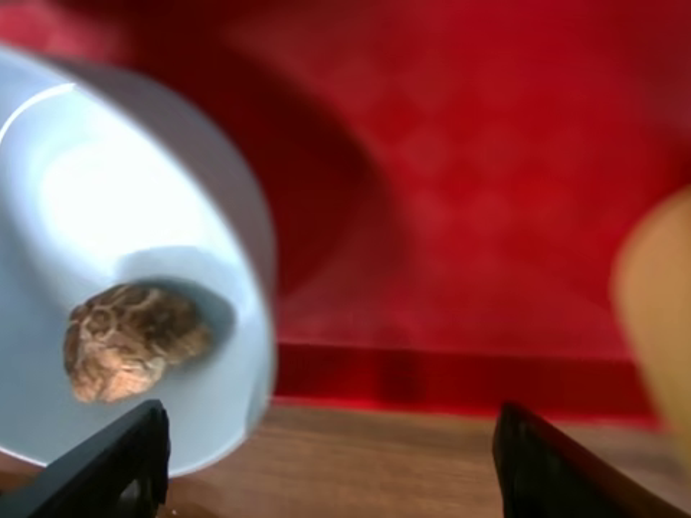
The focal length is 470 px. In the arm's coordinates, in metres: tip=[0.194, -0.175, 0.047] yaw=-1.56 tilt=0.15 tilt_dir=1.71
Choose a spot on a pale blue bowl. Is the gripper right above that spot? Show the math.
Pale blue bowl: pixel (5, 232)
Going straight down, the gripper lands at: (357, 296)
Error right in the picture ≈ -0.100 m
Error up in the picture ≈ 0.019 m
Picture right, in the arm's axes = (cos(yaw), sin(yaw)) = (cos(-1.56), sin(-1.56)) = (0.011, -1.000)
Picture up, in the arm's axes = (-sin(yaw), cos(yaw)) = (1.000, 0.011)
Move = error right × picture right + error up × picture up = -0.100 × (0.011, -1.000) + 0.019 × (1.000, 0.011) = (0.018, 0.100) m
Target = tip + move = (0.194, -0.175) + (0.018, 0.100) = (0.212, -0.075) m
Distance to move = √(0.018² + 0.100²) = 0.102 m
Lined up (within 0.02 m)? 0.102 ≥ 0.02, so no
